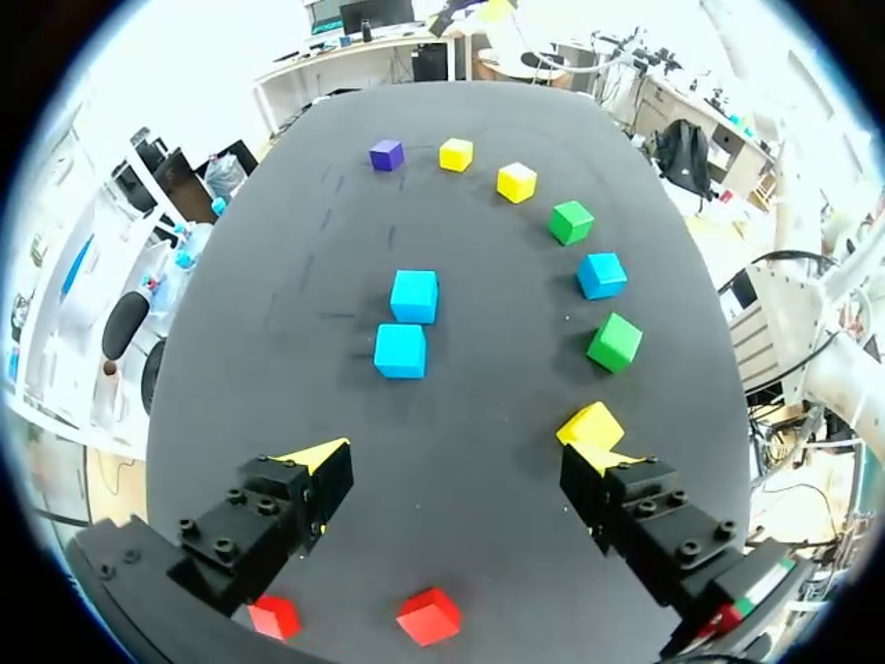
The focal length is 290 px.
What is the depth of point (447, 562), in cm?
15.8
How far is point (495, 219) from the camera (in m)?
0.278
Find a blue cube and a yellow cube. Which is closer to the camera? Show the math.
Blue cube: at (401, 345), depth ≈ 19.2 cm
Yellow cube: at (517, 180), depth ≈ 26.1 cm
Compare the depths: 19.2 < 26.1
Closer to the camera: blue cube
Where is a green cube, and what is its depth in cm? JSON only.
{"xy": [616, 342], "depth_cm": 19.0}
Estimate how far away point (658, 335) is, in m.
0.224
